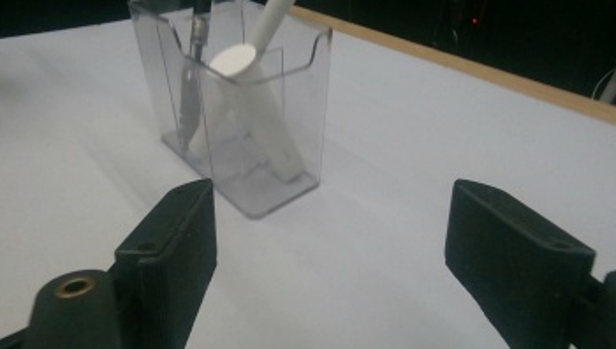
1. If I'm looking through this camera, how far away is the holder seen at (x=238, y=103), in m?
roughly 0.180 m
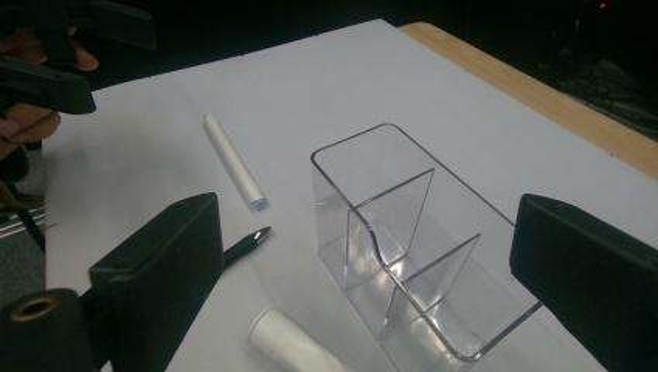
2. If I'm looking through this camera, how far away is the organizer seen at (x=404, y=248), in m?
roughly 0.264 m
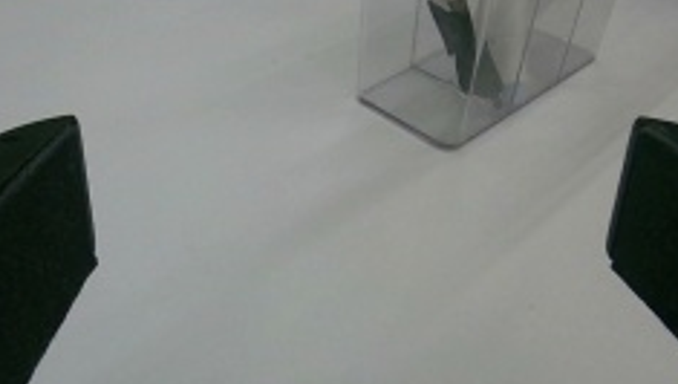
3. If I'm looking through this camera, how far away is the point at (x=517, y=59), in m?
roughly 0.266 m
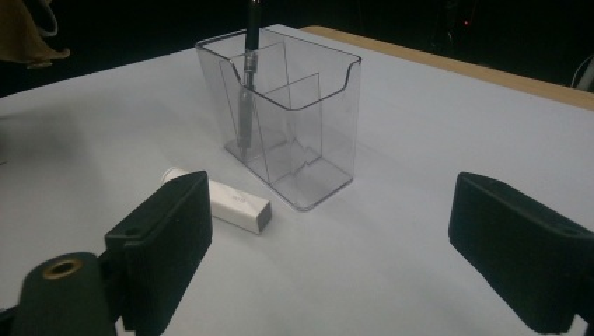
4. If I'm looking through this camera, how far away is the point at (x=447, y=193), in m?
roughly 0.234 m
